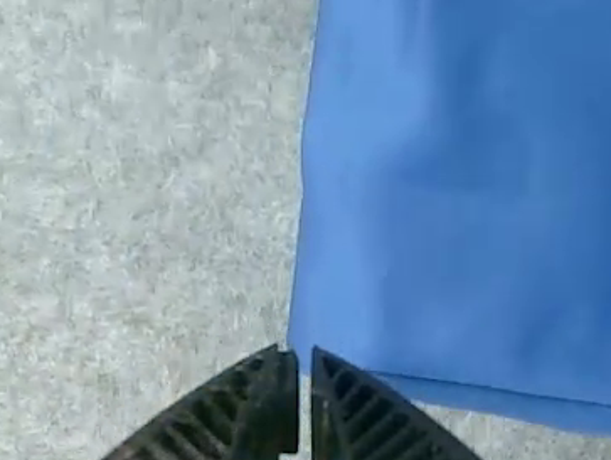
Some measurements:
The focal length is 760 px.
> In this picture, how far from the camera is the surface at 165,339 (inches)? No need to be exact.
approx. 10 inches
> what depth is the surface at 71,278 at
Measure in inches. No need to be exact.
approx. 10 inches
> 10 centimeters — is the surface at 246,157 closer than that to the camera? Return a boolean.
false
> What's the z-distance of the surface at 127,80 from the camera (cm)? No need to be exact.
approx. 23 centimeters
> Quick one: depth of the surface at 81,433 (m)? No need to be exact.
approx. 0.26 meters
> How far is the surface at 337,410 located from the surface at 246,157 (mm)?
approx. 130 millimeters
